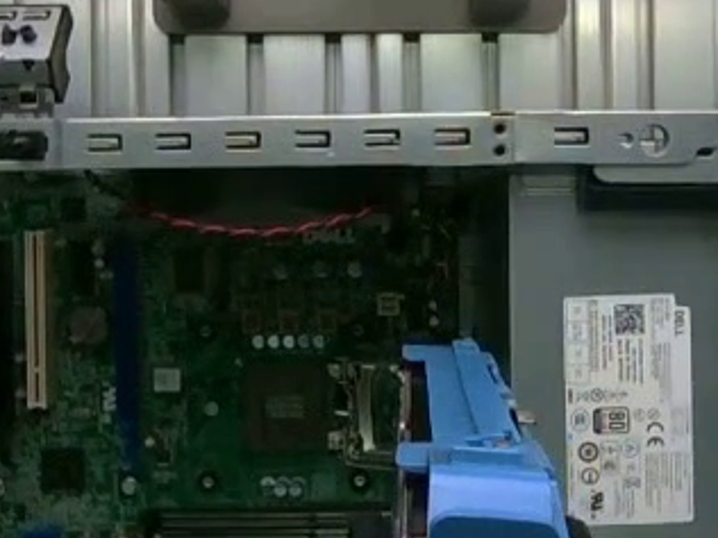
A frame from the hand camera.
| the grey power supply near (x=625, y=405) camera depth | 300 millimetres |
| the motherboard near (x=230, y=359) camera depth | 449 millimetres |
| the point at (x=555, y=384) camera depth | 301 millimetres |
